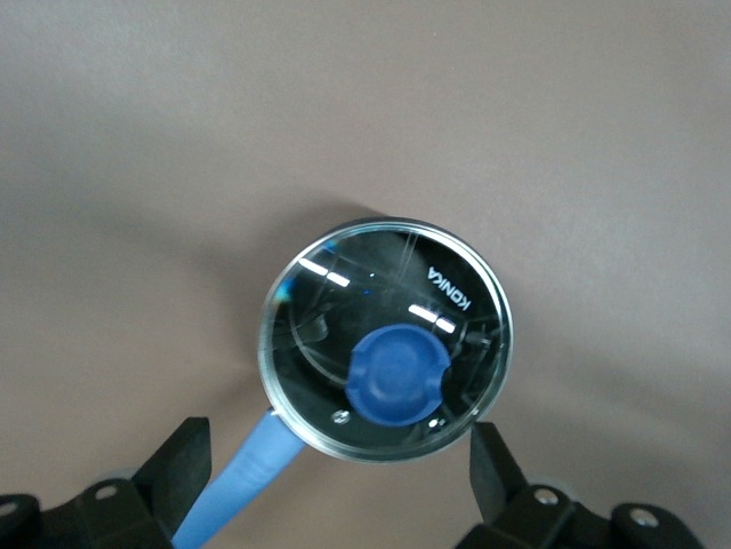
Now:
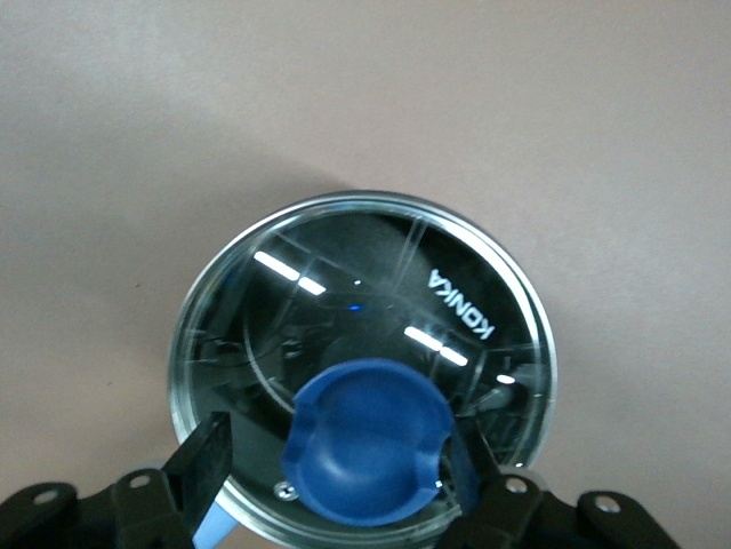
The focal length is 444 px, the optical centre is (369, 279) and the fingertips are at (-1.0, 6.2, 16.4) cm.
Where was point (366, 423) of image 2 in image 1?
[396, 362]
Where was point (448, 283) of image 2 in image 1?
[440, 275]
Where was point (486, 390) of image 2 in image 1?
[467, 344]
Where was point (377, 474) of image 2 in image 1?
[404, 392]
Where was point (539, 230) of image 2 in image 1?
[502, 230]
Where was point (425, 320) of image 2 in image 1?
[424, 300]
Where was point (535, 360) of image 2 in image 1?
[498, 322]
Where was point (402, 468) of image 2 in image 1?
[419, 389]
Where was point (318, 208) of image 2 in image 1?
[348, 232]
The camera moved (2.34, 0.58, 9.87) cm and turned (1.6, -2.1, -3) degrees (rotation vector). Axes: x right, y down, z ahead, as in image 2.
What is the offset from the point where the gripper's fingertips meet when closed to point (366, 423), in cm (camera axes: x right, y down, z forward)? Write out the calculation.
Match in image 1: (396, 362)
Lens distortion: small
Corrected for the turn = (396, 362) rotated by (-1.6, 2.1, 3) degrees = (408, 377)
Shift in y = 377 − 423 = -46 px
Pixels from centre = 377 − 279 = 98 px
Depth = (focal length × move down − pixels from centre × move ahead) / shift = (444 × 0.58 − 98 × 9.87) / (-46) = (257.52 − 967.26) / (-46) = -709.74 / (-46) = 15.4 cm
Right of the camera = (x − centre x) × depth / focal length = (366 − 369) × 15.4 / 444 = -0.1 cm
Down from the camera = (y − centre y) × depth / focal length = (423 − 279) × 15.4 / 444 = 5.0 cm
Offset = (right, down, depth) − fingertips = (-0.1, 5.0, 15.4) − (-1.0, 6.2, 16.4) = (0.9, -1.2, -1.0) cm
Between the fingers? maybe
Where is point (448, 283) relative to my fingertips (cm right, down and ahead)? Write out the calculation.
Match in image 1: (440, 275)
Lens distortion: small
Corrected for the turn = (440, 275) rotated by (-1.6, 2.1, 3) degrees = (457, 292)
Shift in x = 457 − 448 = 9 px, too small to triangulate
Estimated depth ≈ 19.4 cm
Right of the camera = (x − centre x) × depth / focal length = (448 − 369) × 19.4 / 444 = 3.5 cm
Down from the camera = (y − centre y) × depth / focal length = (283 − 279) × 19.4 / 444 = 0.2 cm
Offset = (right, down, depth) − fingertips = (3.5, 0.2, 19.4) − (-1.0, 6.2, 16.4) = (4.5, -6.0, 3.0) cm
Between the fingers? no
